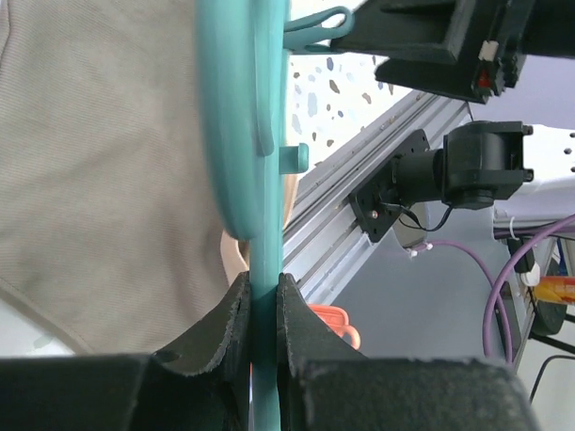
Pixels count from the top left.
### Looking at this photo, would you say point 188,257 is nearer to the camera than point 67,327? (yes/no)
No.

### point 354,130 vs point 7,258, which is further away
point 354,130

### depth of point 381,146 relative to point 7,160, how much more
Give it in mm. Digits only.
265

